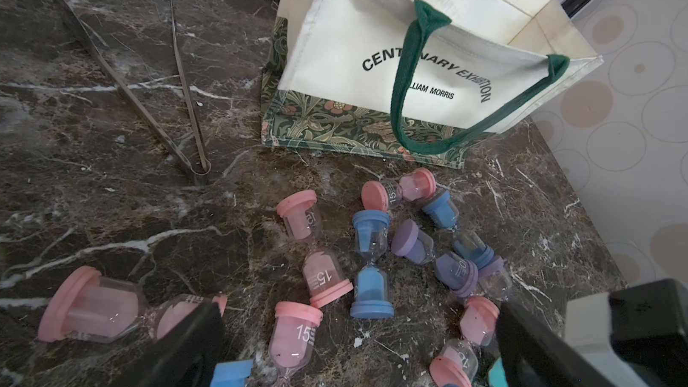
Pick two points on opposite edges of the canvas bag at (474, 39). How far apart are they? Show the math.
Physical size ~ 36.9 cm
Edge pixels: (277, 16), (596, 54)
Size in pixels = sqrt((596 - 277)**2 + (54 - 16)**2) = 321 px
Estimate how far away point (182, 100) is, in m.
0.325
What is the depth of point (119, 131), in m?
0.279
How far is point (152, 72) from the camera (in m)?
0.324
